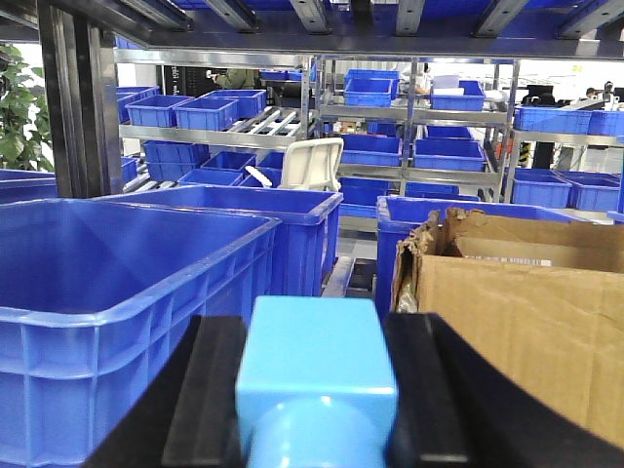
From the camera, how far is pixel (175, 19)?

roughly 87.6 centimetres

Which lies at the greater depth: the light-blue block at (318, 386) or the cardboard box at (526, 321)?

the cardboard box

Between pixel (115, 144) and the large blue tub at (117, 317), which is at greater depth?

pixel (115, 144)

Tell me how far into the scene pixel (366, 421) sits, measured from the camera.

roughly 8.4 centimetres

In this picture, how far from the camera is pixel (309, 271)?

roughly 70.6 centimetres

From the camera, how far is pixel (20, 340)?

roughly 24.6 centimetres

